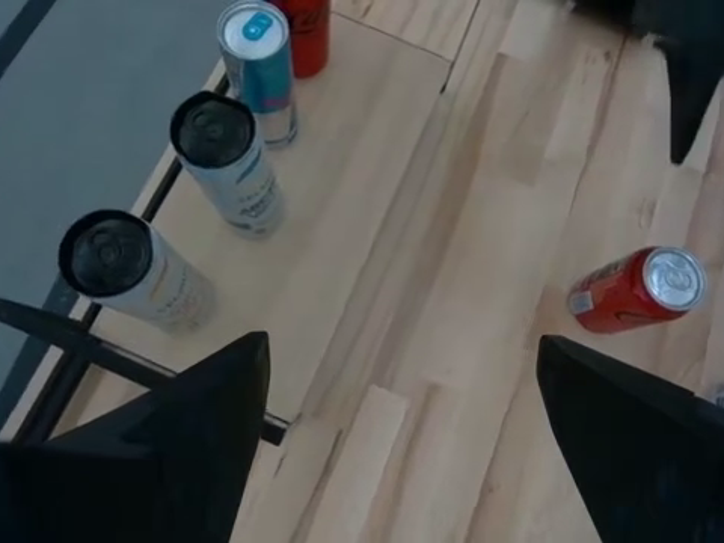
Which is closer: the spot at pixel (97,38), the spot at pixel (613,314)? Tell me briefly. Should be the spot at pixel (613,314).
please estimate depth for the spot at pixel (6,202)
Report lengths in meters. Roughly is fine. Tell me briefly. Its depth is about 1.3 m.
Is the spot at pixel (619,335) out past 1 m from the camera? No
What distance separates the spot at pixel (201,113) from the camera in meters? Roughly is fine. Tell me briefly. 0.3 m from the camera.
